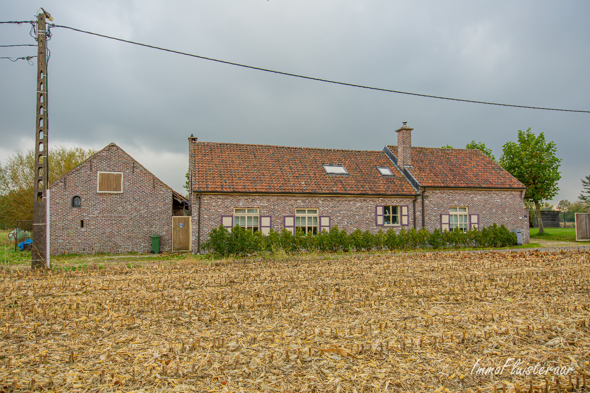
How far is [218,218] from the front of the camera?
17.7m

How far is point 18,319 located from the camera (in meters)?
6.12

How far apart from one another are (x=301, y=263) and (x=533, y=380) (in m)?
9.52

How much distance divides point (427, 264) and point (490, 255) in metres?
4.35

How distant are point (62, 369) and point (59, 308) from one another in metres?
3.20

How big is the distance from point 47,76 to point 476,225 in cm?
2170

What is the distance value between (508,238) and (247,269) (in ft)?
50.9

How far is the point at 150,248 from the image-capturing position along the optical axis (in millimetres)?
18359

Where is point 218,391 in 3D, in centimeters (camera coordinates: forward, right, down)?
(364, -79, 200)

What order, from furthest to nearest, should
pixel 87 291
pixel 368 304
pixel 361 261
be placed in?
pixel 361 261 → pixel 87 291 → pixel 368 304

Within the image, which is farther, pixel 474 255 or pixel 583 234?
pixel 583 234

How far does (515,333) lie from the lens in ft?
17.0

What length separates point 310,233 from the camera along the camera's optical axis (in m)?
17.2

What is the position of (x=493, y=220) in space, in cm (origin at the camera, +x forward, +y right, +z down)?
(2123, 1190, 145)

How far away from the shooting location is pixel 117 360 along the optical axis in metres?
4.39

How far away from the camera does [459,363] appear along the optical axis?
4230 millimetres

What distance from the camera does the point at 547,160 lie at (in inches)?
1063

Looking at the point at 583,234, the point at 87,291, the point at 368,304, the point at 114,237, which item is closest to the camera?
the point at 368,304

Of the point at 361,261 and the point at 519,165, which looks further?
the point at 519,165

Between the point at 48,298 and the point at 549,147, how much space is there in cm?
3209

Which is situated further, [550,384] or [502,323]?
[502,323]

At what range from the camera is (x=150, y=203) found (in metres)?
18.6

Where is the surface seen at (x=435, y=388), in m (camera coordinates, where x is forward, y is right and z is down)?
(3.68, 1.45, 1.99)
